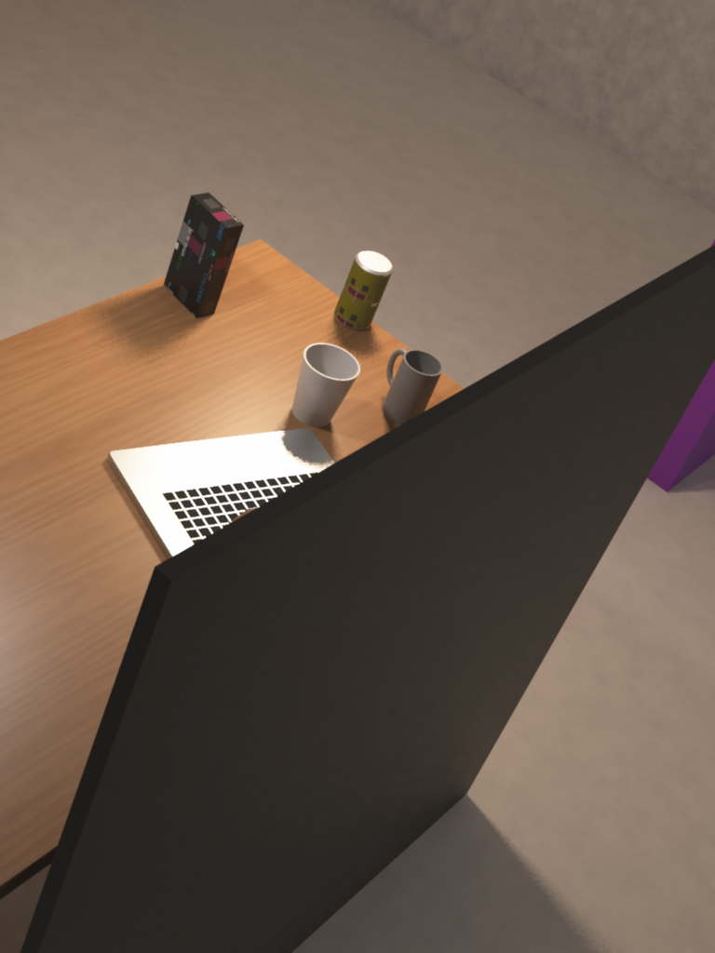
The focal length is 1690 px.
Measure the straight-line distance from the spot at pixel (165, 488) to the spot at pixel (371, 66).
A) 6.0 metres
B) 3.4 metres
Answer: B
Depth-wise, which is further back, the can near (363, 290) or the spot at pixel (371, 66)?
A) the can near (363, 290)
B) the spot at pixel (371, 66)
Answer: B
Give me the depth of the box near (203, 254).
A) 2.7 metres
B) 1.6 metres
Answer: A
What's the camera depth reading for the cup near (323, 382)?
A) 7.7 metres
B) 2.5 metres
C) 1.5 metres
D) 4.4 metres
Answer: B
Roughly how much farther back than the mug near (411, 384) is the spot at pixel (400, 330)?
A) 1.7 metres
B) 0.9 metres
Answer: A
What's the z-distance of the spot at pixel (358, 245) from the camera?
A) 4.6 metres
B) 7.0 metres
Answer: A
So how far away from us is the spot at pixel (165, 488) in this picture?
A) 4.1 metres
B) 2.4 metres
Answer: B
What's the z-distance of the spot at pixel (434, 383) from the camera?
A) 2.6 metres
B) 1.8 metres
Answer: A
